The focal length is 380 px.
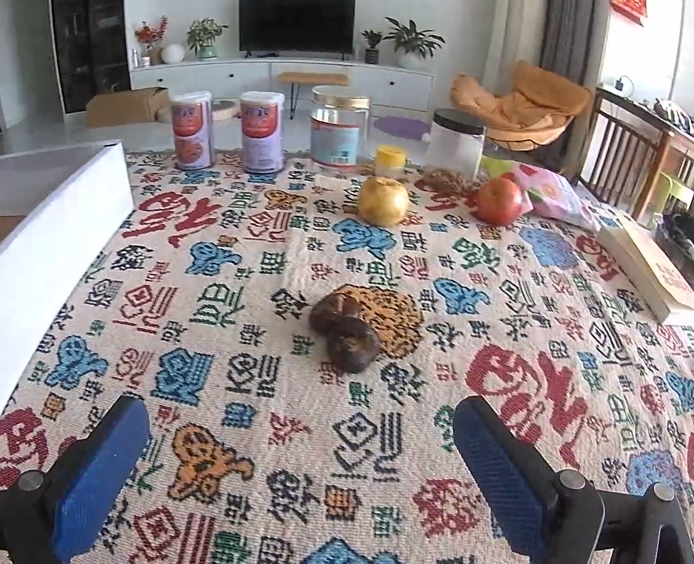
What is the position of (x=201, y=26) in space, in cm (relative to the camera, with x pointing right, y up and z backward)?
(-103.9, 198.9, -226.9)

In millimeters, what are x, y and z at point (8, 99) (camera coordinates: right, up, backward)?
(-3615, 2089, -2525)

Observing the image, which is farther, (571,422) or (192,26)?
(192,26)

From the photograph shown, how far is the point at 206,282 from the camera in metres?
0.349

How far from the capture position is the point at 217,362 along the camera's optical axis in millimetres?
279

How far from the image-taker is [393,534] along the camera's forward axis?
19.4cm

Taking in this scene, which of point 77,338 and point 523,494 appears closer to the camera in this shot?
point 523,494

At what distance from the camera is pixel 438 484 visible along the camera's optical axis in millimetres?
222

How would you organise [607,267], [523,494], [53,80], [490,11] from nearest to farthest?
[523,494] < [607,267] < [490,11] < [53,80]

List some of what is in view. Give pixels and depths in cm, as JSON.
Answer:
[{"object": "television", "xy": [296, 21], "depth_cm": 230.7}, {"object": "dark fruits", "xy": [345, 329], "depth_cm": 28.7}]

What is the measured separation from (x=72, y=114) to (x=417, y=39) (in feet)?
9.867

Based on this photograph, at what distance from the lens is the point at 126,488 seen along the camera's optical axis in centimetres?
18.8

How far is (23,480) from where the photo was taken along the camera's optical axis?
52 millimetres

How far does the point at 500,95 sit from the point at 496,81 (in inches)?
4.36

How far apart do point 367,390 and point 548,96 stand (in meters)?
2.379

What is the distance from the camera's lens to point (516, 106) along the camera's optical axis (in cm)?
193.8

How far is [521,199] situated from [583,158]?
6.899ft

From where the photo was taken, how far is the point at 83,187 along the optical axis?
1.048ft
